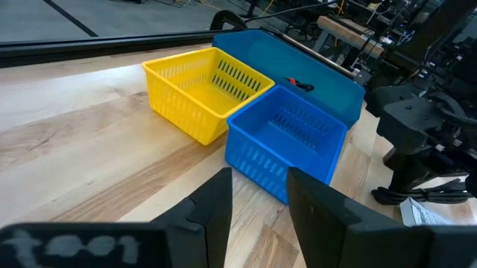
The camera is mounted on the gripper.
Prompt: Is the blue bin at (285, 135) beyond where the jaws end up after a 60 centimetres advance along their pointing direction? Yes or no?
Response: no

Prompt: Does the end effector have to travel left to line up with the blue bin at (285, 135)? Yes or no?
Response: no

